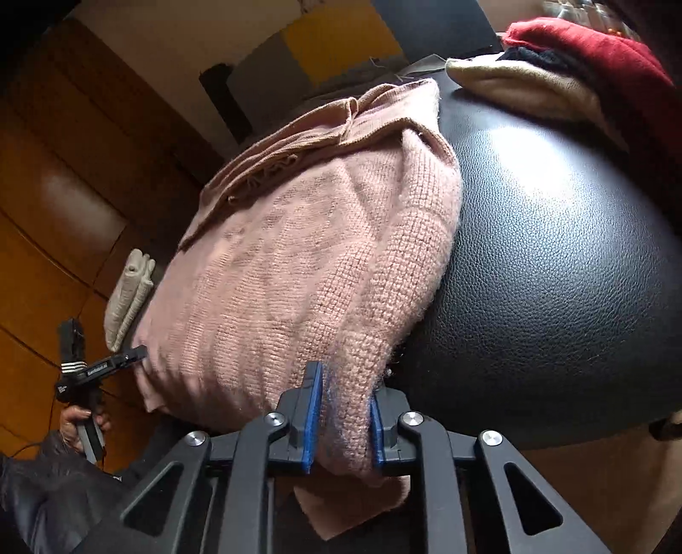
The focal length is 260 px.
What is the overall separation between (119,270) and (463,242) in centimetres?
130.4

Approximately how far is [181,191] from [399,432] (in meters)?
1.447

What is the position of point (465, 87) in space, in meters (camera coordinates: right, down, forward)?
(0.166, -0.275, 0.236)

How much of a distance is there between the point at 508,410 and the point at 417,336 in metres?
0.060

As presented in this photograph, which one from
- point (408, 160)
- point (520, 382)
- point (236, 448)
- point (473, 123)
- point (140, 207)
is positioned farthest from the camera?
point (140, 207)

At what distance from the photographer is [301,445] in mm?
68

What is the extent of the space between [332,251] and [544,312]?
12.0cm

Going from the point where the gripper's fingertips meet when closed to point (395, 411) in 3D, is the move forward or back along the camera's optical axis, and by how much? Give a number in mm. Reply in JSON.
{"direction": "back", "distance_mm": 46}

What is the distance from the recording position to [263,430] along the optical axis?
0.069 m

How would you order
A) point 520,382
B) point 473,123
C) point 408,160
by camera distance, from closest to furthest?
point 520,382, point 408,160, point 473,123

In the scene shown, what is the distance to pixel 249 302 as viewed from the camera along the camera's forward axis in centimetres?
17.5

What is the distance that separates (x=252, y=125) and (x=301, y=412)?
1.251 meters

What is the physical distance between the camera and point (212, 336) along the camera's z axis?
0.180 m

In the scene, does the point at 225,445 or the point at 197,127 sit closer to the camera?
the point at 225,445

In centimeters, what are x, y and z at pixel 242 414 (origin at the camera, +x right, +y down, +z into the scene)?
(-6.2, 7.5, 14.5)

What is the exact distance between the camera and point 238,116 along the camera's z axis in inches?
37.06

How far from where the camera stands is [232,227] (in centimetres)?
28.4

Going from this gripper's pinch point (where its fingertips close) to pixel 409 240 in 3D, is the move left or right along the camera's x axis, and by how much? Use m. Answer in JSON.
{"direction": "right", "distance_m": 0.030}

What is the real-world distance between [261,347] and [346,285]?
59 millimetres

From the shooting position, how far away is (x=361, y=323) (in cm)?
10.3

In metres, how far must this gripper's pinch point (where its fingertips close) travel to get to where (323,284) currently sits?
0.043

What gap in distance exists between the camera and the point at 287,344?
5.18 inches

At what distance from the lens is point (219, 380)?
0.153 metres

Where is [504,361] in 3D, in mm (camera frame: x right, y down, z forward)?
(76, 31, 102)

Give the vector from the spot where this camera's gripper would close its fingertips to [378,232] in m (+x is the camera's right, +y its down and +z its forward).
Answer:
(0.020, -0.071, 0.011)

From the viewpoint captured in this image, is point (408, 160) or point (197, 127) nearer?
point (408, 160)

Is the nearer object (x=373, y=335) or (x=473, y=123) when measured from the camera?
(x=373, y=335)
